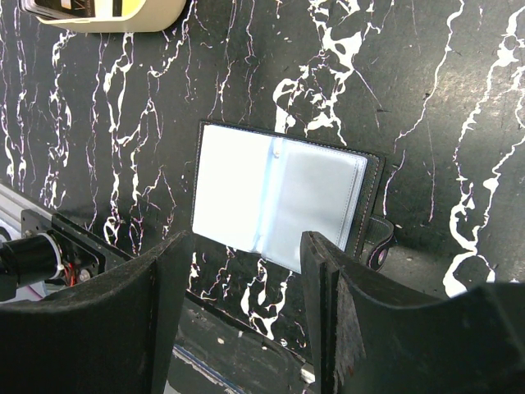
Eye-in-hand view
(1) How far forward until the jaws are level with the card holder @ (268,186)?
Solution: 88 mm.
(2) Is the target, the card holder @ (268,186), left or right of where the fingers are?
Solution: Right.
